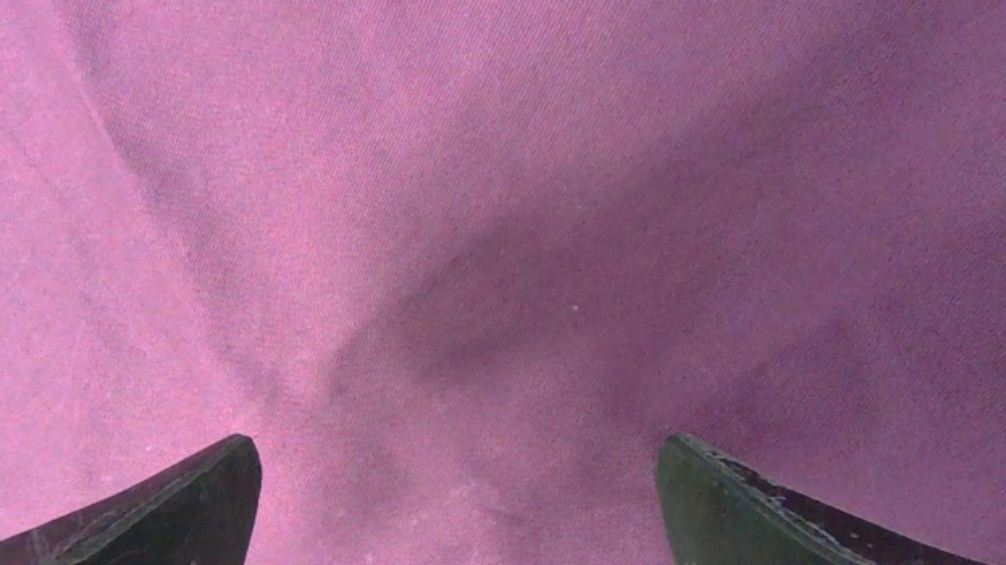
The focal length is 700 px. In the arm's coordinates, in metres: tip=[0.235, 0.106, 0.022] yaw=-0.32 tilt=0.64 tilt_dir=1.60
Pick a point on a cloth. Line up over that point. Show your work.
Cloth: pixel (456, 226)
Where the gripper would land: (476, 420)
Gap right in the picture ~ -0.004 m
Gap up in the picture ~ 0.046 m
Picture right, in the arm's axes = (cos(yaw), sin(yaw)) = (cos(-0.32), sin(-0.32)) = (0.949, -0.315)
Picture up, in the arm's axes = (-sin(yaw), cos(yaw)) = (0.315, 0.949)
Move = gap right * picture right + gap up * picture up = -0.004 * (0.949, -0.315) + 0.046 * (0.315, 0.949) = (0.011, 0.045) m
Goal = tip + move = (0.235, 0.106) + (0.011, 0.045) = (0.246, 0.151) m
Length of the move = sqrt(0.011**2 + 0.045**2) = 0.046 m
Lined up before moving (within 0.02 m)? 0.046 >= 0.02, so no
